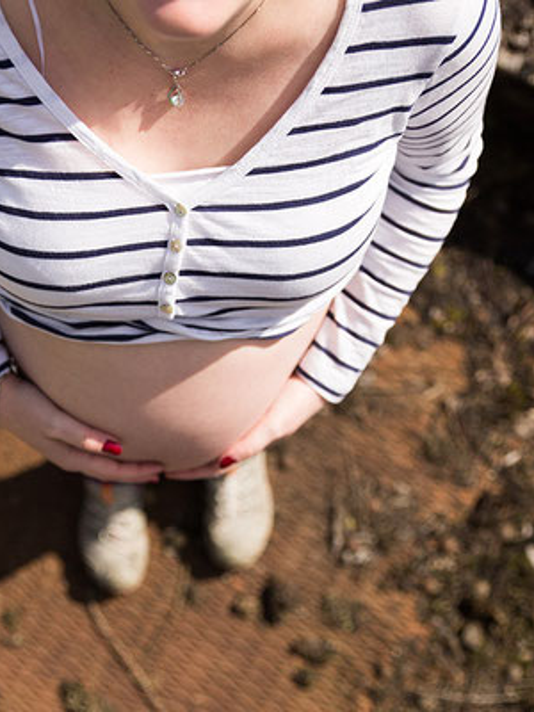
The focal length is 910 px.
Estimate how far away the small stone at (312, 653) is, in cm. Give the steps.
Endpoints: (294, 641), (329, 661)
True span ~ 9.3 cm
Span in pixels = sqrt((329 - 294)**2 + (661 - 641)**2) = 40 px
Distance from the camera = focal length * true span / span in pixels = 910 * 9.3 / 40 = 211.6 cm
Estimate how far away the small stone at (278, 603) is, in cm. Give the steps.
Endpoints: (273, 576), (273, 625)
True span ~ 11.4 cm
Span in pixels = 625 - 576 = 49 px
Distance from the camera = focal length * true span / span in pixels = 910 * 11.4 / 49 = 211.7 cm
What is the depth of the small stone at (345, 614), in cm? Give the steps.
Endpoints: (320, 608), (362, 619)
True span ~ 10.2 cm
Span in pixels = sqrt((362 - 320)**2 + (619 - 608)**2) = 43 px
Distance from the camera = focal length * true span / span in pixels = 910 * 10.2 / 43 = 215.9 cm
